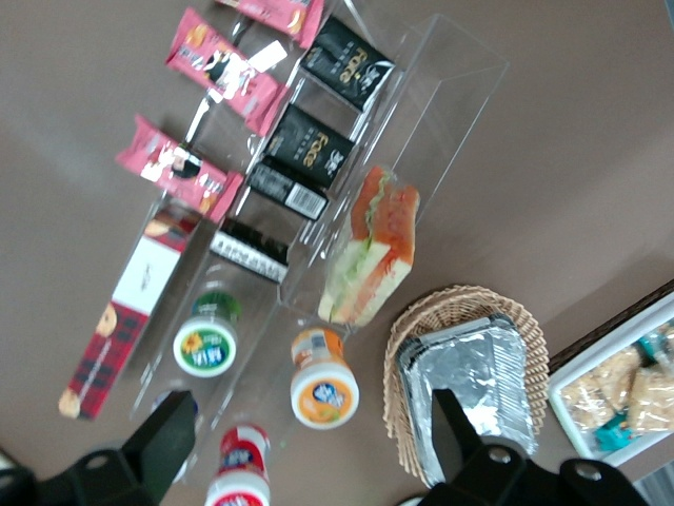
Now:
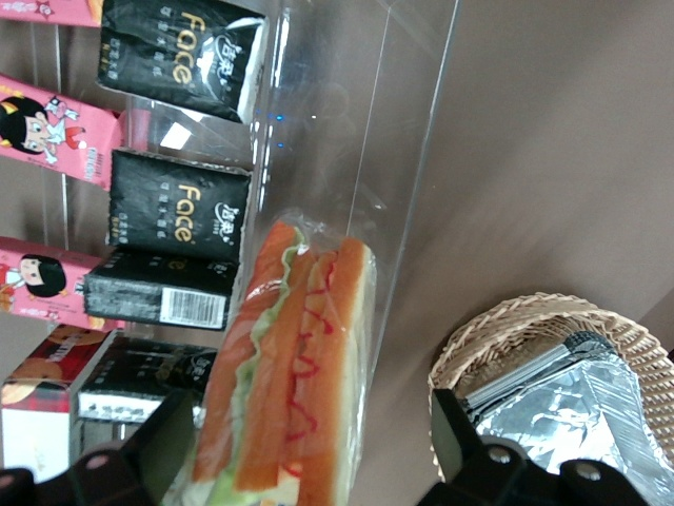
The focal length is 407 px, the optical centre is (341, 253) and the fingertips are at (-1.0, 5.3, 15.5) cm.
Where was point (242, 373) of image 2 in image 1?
[367, 215]
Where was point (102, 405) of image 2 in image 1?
[226, 245]
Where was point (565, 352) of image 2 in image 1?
[485, 320]
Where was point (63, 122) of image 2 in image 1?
[246, 77]
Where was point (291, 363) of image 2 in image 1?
[387, 220]
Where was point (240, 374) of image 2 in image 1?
[366, 215]
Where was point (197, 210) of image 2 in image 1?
[322, 150]
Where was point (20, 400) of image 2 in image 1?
[157, 235]
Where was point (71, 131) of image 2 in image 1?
[249, 84]
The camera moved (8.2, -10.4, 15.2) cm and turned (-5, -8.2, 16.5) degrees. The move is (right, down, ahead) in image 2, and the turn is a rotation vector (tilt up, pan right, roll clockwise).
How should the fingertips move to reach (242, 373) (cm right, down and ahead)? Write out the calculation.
Same point in image 1: (367, 215)
Lens distortion: small
Corrected for the turn = (367, 215) rotated by (5, 8.2, -16.5) degrees = (409, 164)
Parallax in y = 164 - 373 = -209 px
Pixels from centre = 164 - 253 = -89 px
Depth = (focal length * move down - pixels from centre * move ahead) / parallax = (407 * (-10.4) - (-89) * 15.2) / (-209) = (-4232.8 - (-1352.8)) / (-209) = -2880 / (-209) = 13.8 cm
Right of the camera = (x - centre x) * depth / focal length = (242 - 341) * 13.8 / 407 = -3.4 cm
Down from the camera = (y - centre y) * depth / focal length = (373 - 253) * 13.8 / 407 = 4.1 cm
Offset = (right, down, depth) - fingertips = (-3.4, 4.1, 13.8) - (-1.0, 5.3, 15.5) = (-2.4, -1.2, -1.7) cm
Between the fingers? maybe
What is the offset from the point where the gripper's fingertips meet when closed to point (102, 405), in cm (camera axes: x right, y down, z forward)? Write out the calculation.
Same point in image 1: (226, 245)
Lens distortion: small
Corrected for the turn = (226, 245) rotated by (5, 8.2, -16.5) degrees = (283, 234)
Parallax in x = 283 - 102 = 181 px
Pixels from centre = 283 - 341 = -58 px
Depth = (focal length * move right - pixels from centre * move ahead) / parallax = (407 * 8.2 - (-58) * 15.2) / 181 = (3337.4 - (-881.6)) / 181 = 4219 / 181 = 23.3 cm
Right of the camera: about -13.8 cm
Down from the camera: about 8.8 cm
Offset = (right, down, depth) - fingertips = (-13.8, 8.8, 23.3) - (-1.0, 5.3, 15.5) = (-12.8, 3.5, 7.8) cm
Between the fingers? no
